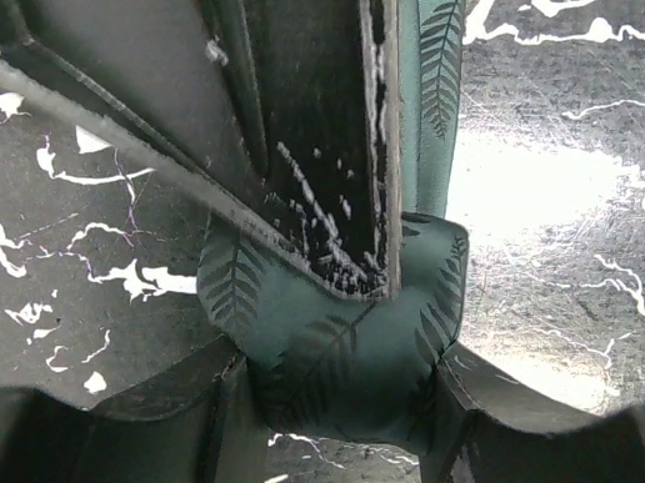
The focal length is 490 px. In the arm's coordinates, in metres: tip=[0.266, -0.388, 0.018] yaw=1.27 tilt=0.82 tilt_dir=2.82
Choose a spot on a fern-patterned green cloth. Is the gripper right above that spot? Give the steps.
Fern-patterned green cloth: pixel (341, 368)
Where the gripper would land: (346, 317)
Error right in the picture ≈ -0.002 m
Error up in the picture ≈ -0.002 m
Picture right, in the arm's axes = (cos(yaw), sin(yaw)) = (cos(1.27), sin(1.27)) = (0.296, 0.955)
Picture up, in the arm's axes = (-sin(yaw), cos(yaw)) = (-0.955, 0.296)
Move = error right · picture right + error up · picture up = -0.002 · (0.296, 0.955) + (-0.002) · (-0.955, 0.296) = (0.001, -0.003) m
Target = tip + move = (0.266, -0.388) + (0.001, -0.003) = (0.267, -0.391) m
Length of the move = √(0.001² + (-0.003)²) = 0.003 m
Lined up (within 0.02 m)? 0.003 < 0.02, so yes
